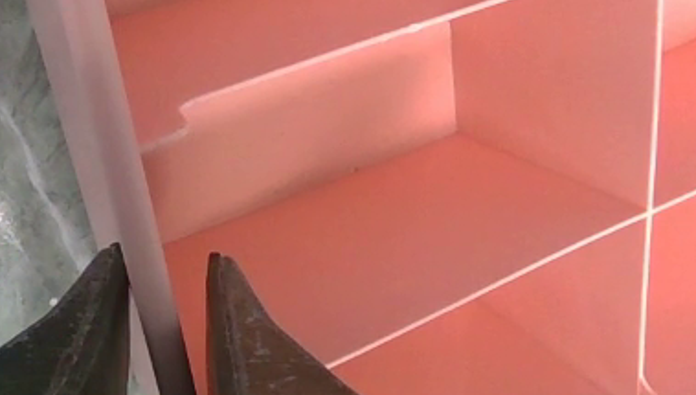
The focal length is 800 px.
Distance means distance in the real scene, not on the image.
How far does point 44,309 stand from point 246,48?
9.2 cm

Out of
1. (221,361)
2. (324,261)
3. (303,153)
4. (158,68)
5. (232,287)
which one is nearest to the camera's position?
(221,361)

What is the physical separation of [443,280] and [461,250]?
1.2cm

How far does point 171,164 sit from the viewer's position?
19.2cm

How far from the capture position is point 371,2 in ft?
0.515

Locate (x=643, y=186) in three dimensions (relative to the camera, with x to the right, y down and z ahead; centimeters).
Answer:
(6.4, -0.3, 18.9)

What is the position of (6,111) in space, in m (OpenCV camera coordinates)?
(-0.076, -0.019, 0.167)

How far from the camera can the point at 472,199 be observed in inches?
7.95

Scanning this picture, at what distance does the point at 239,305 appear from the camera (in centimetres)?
11.0

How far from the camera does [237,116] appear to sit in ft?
0.640

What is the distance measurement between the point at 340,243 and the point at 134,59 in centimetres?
7.0

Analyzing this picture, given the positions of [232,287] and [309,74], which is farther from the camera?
[309,74]

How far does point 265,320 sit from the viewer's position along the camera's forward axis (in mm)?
106

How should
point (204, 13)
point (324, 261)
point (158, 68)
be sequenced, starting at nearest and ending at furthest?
point (158, 68)
point (204, 13)
point (324, 261)

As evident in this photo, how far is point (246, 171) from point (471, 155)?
0.199 ft

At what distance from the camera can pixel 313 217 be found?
0.665 feet

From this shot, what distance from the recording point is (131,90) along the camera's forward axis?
13.1 cm

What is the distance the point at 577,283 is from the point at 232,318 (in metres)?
0.131

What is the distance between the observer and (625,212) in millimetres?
189

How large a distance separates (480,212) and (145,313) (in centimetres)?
10.4

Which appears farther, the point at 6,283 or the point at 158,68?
the point at 6,283

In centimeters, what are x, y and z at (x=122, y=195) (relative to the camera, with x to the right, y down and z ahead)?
(-3.0, 0.0, 10.3)

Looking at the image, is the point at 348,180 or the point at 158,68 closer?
the point at 158,68
